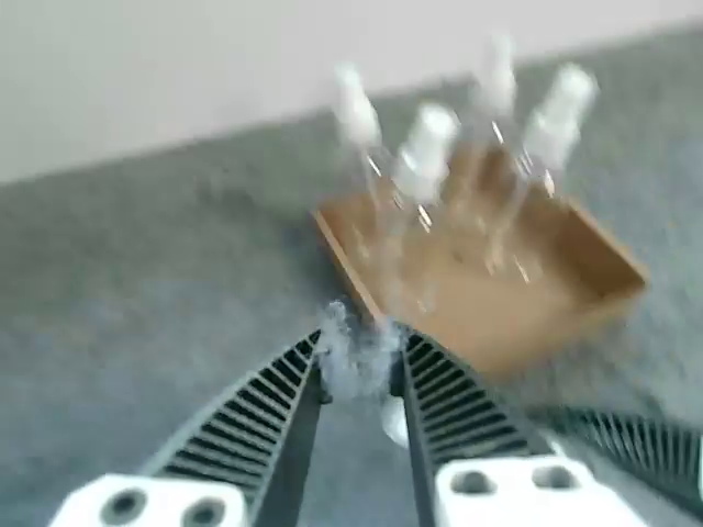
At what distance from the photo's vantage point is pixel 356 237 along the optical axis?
36.8 centimetres

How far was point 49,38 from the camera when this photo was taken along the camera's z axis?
37.5 cm

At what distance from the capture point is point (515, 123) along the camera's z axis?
44.0 cm

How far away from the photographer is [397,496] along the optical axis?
0.868 ft

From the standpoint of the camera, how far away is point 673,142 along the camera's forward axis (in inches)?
16.01

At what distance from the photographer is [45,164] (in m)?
0.448

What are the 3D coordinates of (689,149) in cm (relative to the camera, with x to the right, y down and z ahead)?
(27.2, -9.1, 40.0)

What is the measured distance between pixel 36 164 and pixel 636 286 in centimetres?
48.5

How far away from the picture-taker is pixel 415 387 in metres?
0.106

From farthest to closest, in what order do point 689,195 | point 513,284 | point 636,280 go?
point 689,195, point 513,284, point 636,280

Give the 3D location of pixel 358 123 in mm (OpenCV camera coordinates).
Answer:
(4, -75, 269)

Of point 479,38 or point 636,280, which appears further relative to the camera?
point 479,38

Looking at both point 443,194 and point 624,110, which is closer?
point 443,194

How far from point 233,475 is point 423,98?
0.442 meters

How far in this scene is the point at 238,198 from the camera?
1.346 ft

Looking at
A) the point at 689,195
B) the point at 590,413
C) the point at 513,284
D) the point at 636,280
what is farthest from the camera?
the point at 689,195

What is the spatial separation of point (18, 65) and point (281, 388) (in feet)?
1.334

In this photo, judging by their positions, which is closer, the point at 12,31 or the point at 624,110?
the point at 12,31

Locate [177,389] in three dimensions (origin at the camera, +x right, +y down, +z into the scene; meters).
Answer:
(-0.108, 0.079, 0.312)

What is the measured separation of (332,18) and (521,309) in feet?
0.926

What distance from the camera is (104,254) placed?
1.263ft

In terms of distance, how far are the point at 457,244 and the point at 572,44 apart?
283 millimetres

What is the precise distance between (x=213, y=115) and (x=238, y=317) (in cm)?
21.2
